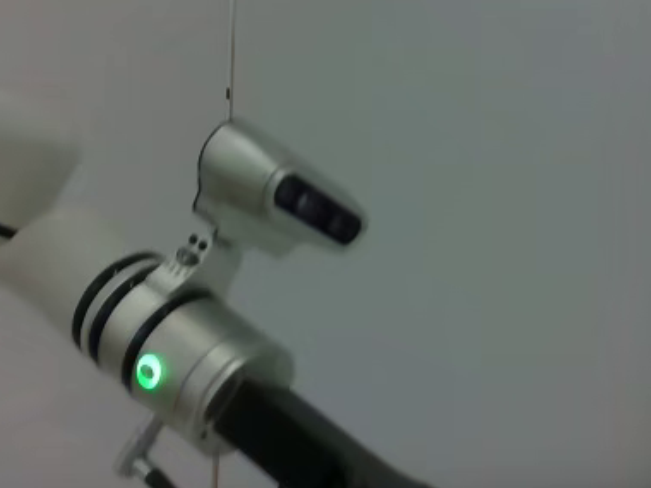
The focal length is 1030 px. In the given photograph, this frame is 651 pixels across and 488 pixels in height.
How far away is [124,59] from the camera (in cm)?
67.9

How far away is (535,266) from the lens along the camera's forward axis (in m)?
0.745

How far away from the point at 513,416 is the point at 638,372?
104mm

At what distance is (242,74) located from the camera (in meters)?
0.693

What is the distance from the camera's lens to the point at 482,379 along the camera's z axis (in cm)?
74.7

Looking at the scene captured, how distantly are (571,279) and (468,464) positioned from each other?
0.509 feet

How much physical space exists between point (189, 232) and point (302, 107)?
0.371 ft

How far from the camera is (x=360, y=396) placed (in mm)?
730

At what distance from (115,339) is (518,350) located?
0.373 m

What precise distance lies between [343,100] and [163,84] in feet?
0.392

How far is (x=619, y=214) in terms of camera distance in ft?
2.476

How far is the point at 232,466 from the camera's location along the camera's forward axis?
0.717 metres

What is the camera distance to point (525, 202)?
73.8 centimetres

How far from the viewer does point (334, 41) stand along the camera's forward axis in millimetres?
701

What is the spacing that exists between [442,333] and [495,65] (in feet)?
0.633

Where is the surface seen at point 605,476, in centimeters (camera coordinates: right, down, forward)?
(21.2, 17.7, 77.8)

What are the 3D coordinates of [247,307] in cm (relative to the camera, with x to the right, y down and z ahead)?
(-5.3, 4.3, 70.7)

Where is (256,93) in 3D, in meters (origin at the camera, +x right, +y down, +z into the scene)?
(-0.046, -0.101, 0.695)
